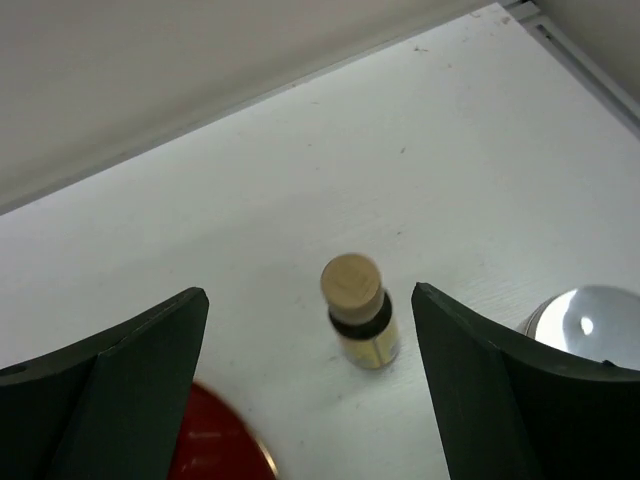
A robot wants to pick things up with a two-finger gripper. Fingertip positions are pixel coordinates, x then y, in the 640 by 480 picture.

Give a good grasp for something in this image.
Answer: [[309, 324], [404, 291]]

